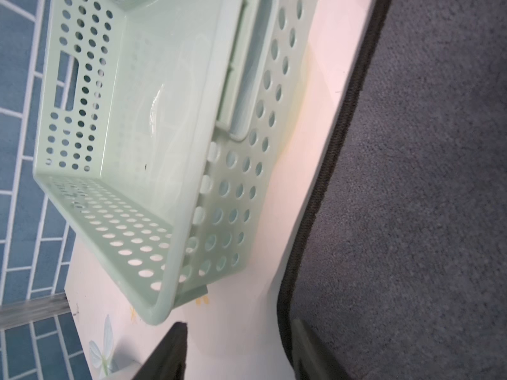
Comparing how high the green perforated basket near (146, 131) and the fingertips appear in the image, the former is higher.
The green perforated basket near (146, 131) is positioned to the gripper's left.
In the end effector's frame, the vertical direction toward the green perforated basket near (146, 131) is up.
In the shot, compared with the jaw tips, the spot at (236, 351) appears lower.
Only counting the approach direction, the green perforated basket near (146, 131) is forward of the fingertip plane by 19.7 centimetres.
